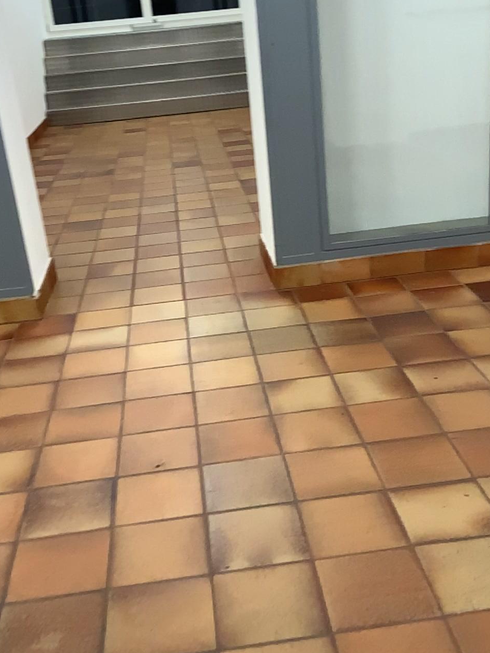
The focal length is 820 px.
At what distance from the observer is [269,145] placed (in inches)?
144

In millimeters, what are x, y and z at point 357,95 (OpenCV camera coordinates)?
(555, -1131, 3967)

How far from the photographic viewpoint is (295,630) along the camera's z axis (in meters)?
1.85

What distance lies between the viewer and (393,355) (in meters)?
3.07

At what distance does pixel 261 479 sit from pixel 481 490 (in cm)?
62

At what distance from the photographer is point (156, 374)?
3.12 meters

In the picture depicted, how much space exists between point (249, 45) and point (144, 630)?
2480 millimetres

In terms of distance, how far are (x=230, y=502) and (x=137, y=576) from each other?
0.36 m

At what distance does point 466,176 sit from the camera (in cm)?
413

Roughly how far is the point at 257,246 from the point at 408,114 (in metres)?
1.05

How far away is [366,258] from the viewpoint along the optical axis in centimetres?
401

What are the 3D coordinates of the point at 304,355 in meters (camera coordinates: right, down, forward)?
(0.22, 0.11, 3.15)

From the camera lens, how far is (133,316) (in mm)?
3683

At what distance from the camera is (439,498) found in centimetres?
224

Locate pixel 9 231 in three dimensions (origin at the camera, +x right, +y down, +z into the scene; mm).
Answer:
(-1070, -433, 3720)

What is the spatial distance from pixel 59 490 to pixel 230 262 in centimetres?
203

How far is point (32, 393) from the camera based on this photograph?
3053 mm
